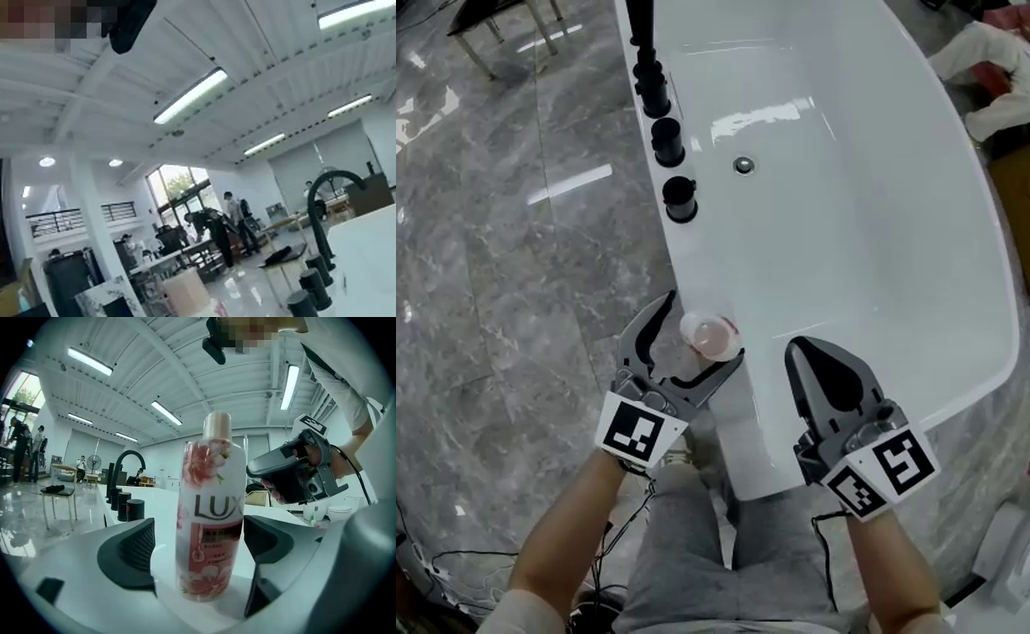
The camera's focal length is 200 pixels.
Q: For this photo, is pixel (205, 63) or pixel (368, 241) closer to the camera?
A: Pixel (368, 241)
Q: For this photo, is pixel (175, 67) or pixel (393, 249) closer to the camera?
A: Pixel (393, 249)
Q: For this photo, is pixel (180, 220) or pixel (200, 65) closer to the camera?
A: Pixel (200, 65)
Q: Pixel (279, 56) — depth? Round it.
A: 2.9 m
